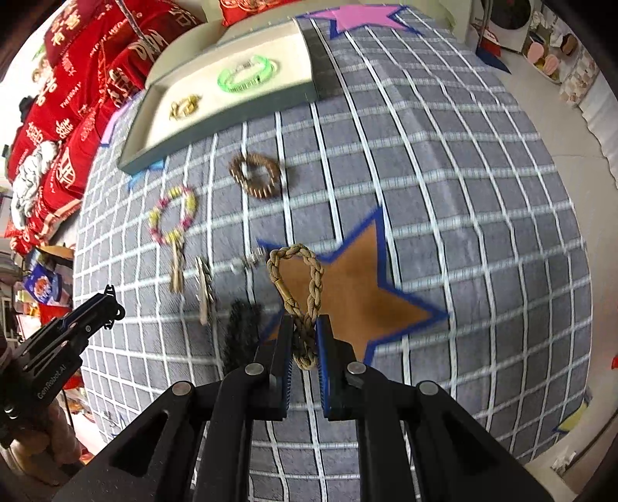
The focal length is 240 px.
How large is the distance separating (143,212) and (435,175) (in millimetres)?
329

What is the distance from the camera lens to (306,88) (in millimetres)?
188

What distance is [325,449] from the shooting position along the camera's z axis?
158 mm

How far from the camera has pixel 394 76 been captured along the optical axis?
0.194m

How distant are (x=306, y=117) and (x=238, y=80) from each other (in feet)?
0.470

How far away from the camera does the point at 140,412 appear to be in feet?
0.697

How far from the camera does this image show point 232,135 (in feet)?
0.757

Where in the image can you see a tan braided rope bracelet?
(299, 286)

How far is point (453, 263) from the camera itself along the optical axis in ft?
0.518

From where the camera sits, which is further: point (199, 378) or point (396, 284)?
point (199, 378)

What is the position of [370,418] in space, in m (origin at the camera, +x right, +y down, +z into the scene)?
(0.018, 0.041, 0.052)

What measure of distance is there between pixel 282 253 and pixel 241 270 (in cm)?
8.0

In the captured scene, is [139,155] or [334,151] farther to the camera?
[139,155]

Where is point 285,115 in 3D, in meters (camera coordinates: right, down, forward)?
(-0.018, -0.158, 0.217)

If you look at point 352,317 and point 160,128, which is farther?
point 160,128

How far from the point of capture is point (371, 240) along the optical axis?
178 millimetres

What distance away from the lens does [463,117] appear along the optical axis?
170 mm

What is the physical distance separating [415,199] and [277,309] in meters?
0.145
